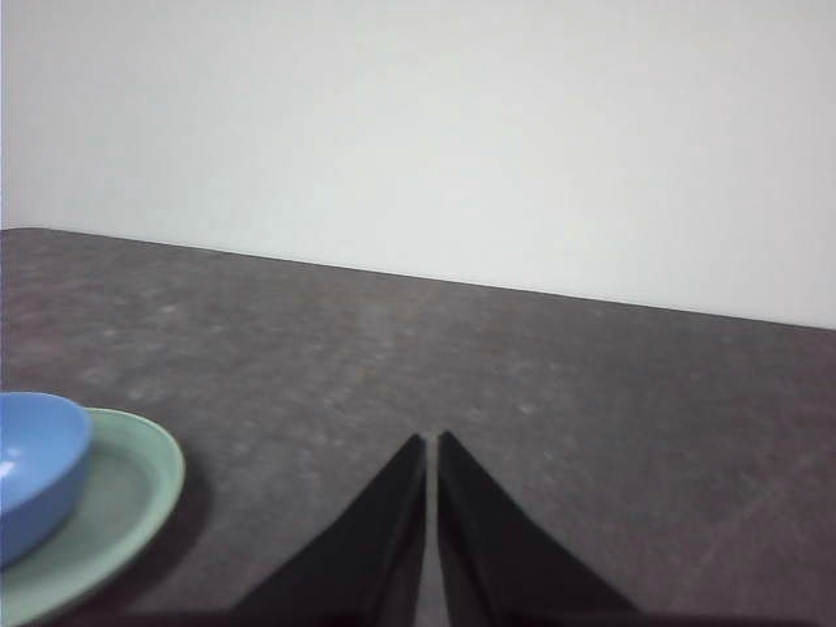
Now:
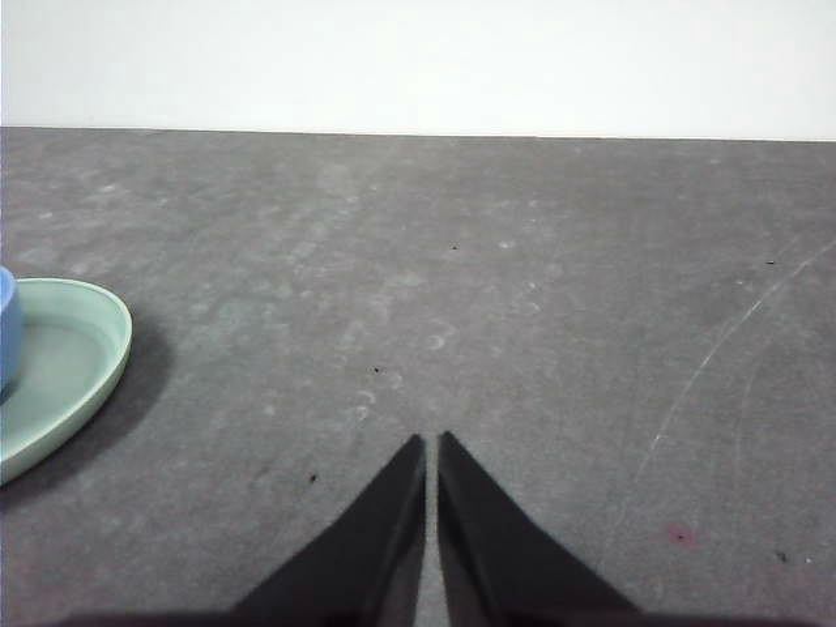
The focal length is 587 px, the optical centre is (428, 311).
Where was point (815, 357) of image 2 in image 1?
[809, 567]
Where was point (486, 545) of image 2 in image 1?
on the gripper
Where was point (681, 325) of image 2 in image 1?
[685, 519]
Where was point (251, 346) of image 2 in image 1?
[285, 496]
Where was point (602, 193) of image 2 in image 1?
[619, 364]
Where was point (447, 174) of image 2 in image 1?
[476, 326]
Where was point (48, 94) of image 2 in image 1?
[124, 211]
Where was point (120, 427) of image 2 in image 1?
[161, 570]
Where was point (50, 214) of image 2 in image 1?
[113, 332]
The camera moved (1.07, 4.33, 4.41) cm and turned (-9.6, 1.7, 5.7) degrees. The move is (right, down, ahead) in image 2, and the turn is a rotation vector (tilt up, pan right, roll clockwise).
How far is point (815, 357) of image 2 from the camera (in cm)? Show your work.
Same point in image 1: (809, 567)
Lens distortion: small
With the camera's turn undone = (809, 567) rotated by (9.6, -1.7, -5.7) degrees = (784, 419)
Disparity in y = 419 - 357 = 62 px
Pixels from centre = 419 - 311 = 108 px
Depth = (focal length * move down - pixels from centre * move ahead) / disparity = (587 * 4.33 - 108 * 4.41) / 62 = (2541.71 - 476.28) / 62 = 2065.43 / 62 = 33.3 cm
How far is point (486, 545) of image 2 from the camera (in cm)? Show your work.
Same point in image 1: it moves with the camera, so can't triangulate
Depth: about 7.9 cm
